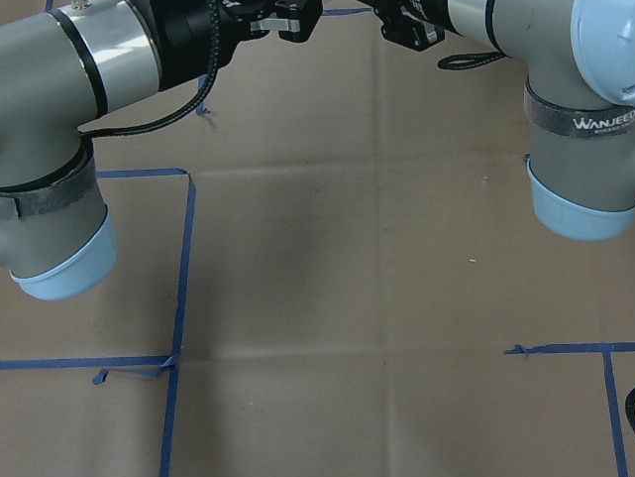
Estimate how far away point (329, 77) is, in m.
0.941
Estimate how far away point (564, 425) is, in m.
0.745
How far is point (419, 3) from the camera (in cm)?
50.7
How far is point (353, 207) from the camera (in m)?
0.863
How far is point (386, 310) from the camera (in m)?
0.806
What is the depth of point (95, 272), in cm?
50.3
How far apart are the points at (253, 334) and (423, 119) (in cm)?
34.4
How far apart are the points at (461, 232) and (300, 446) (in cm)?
30.7
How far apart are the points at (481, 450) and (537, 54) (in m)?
0.484
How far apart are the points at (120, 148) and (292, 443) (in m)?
0.438
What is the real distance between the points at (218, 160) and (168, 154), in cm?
6.7
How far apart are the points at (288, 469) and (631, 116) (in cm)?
53.1
